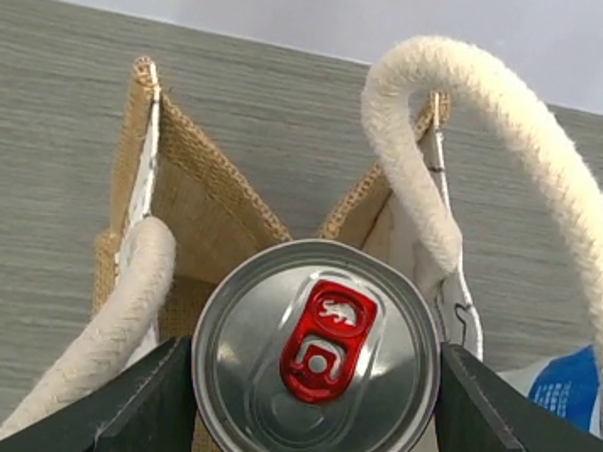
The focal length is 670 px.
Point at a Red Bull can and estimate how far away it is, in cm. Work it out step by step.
Pixel: (317, 341)
Edge pixels: (193, 365), (437, 365)
Apparent size = 437 - 193 = 244 px
Real size ≈ 4.9 cm
Distance from the camera = focal length · real size / apparent size = 670 · 4.9 / 244 = 13.5 cm
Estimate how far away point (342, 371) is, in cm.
13.3
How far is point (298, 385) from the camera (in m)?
0.132
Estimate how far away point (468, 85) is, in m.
0.114
